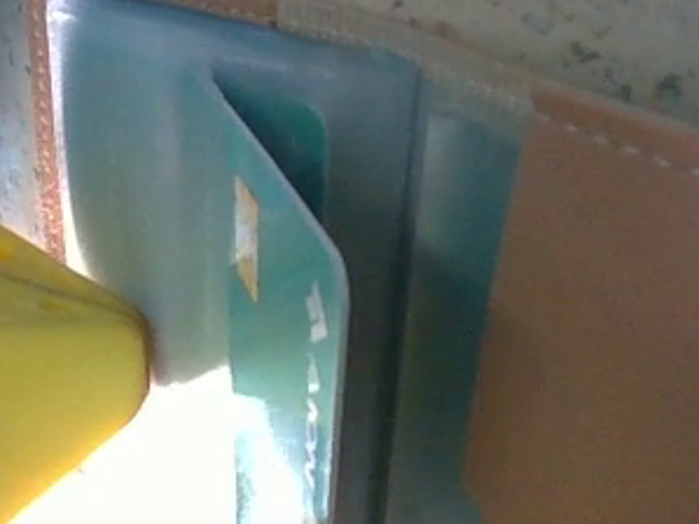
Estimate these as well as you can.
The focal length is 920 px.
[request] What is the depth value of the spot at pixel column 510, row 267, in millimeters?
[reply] roughly 90 millimeters
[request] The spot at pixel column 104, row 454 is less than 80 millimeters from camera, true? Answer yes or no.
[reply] no
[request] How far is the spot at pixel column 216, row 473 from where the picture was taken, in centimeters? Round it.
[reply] roughly 14 centimeters
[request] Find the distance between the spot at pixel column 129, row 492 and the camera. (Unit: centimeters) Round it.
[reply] roughly 18 centimeters
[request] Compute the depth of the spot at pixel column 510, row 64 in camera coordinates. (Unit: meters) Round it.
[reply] roughly 0.09 meters
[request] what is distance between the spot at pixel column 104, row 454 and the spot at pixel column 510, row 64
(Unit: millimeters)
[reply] roughly 128 millimeters
